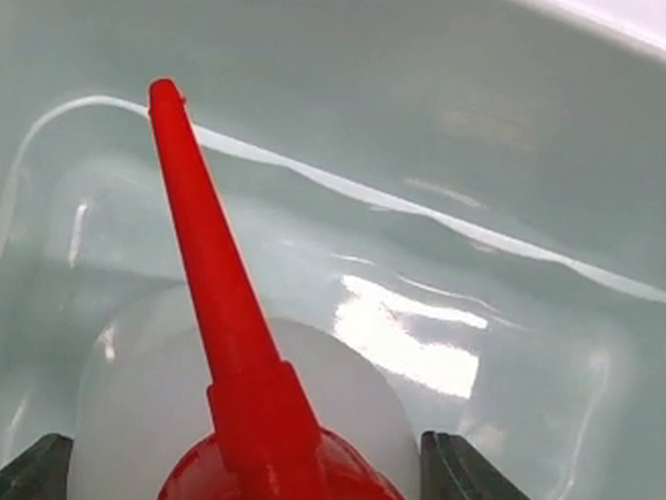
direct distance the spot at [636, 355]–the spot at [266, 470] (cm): 18.2
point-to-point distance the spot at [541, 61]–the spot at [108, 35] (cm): 7.6
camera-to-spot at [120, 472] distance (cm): 12.8
